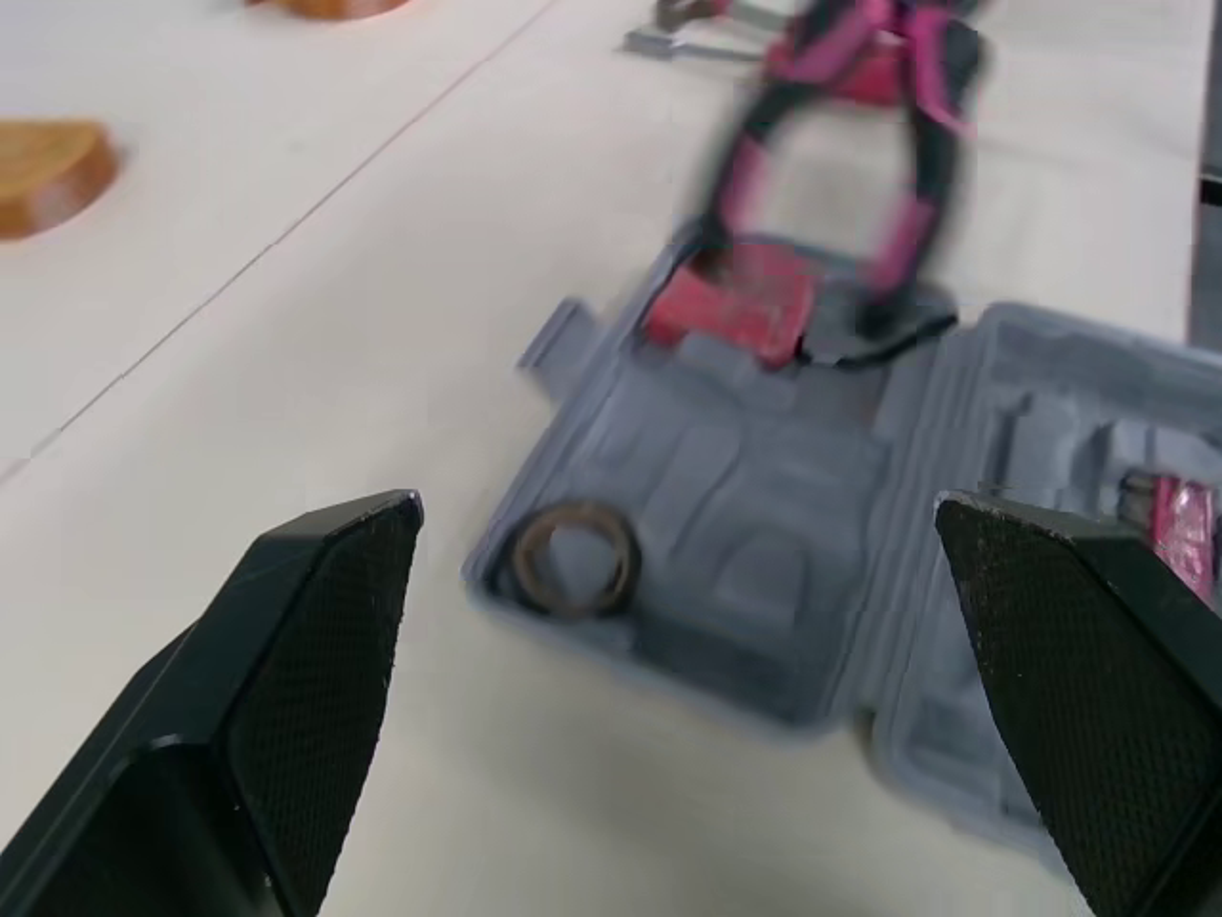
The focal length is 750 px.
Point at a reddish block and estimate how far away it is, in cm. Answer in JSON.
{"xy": [757, 306], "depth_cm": 29.5}
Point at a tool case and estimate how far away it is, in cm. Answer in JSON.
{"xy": [795, 602], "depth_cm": 23.4}
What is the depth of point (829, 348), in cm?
30.1
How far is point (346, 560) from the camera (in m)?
0.076
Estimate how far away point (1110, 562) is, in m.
0.070
